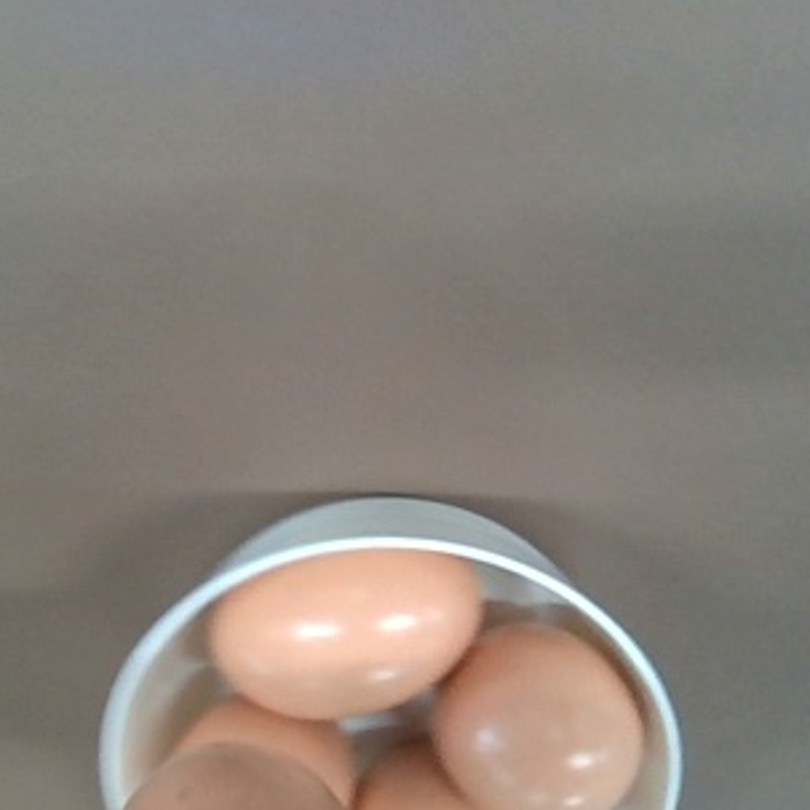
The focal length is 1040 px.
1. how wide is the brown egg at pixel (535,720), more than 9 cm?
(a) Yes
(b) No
(b) No
